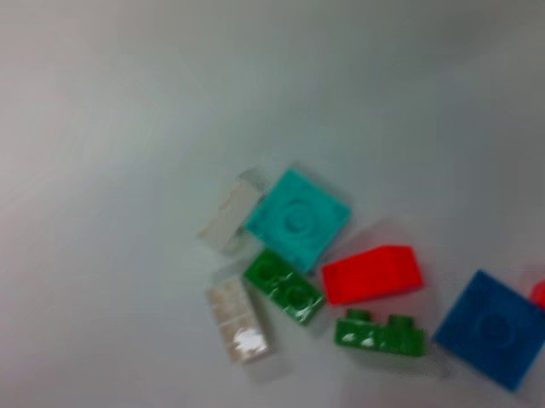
- What's the distance to the spot at pixel (123, 106) from the camera position? (in centimetres) Return JSON.
- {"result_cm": 24.0}
- closer to camera: the spot at pixel (237, 57) or the spot at pixel (282, 229)? Return JSON.
- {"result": "spot at pixel (282, 229)"}
- From this vantage point, how far off is the spot at pixel (528, 127)? (in centimetres) Return JSON.
- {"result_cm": 20.9}
- So how far away from us is the spot at pixel (146, 275) in this picture? (in centimetres) Return JSON.
- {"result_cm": 21.8}
- please estimate depth for the spot at pixel (522, 148)
(in centimetres) Return JSON.
- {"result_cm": 20.7}
- depth of the spot at pixel (200, 274)
(in centimetres) Return JSON.
- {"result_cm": 21.4}
- Measure the spot at pixel (146, 275) to the spot at pixel (237, 57), straight line. (in centimetres) Return JSON.
- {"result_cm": 10.6}
